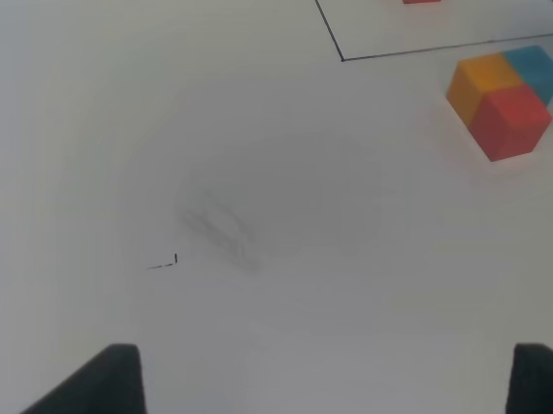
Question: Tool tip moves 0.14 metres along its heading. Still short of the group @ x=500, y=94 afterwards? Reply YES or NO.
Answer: YES

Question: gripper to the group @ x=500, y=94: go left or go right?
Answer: right

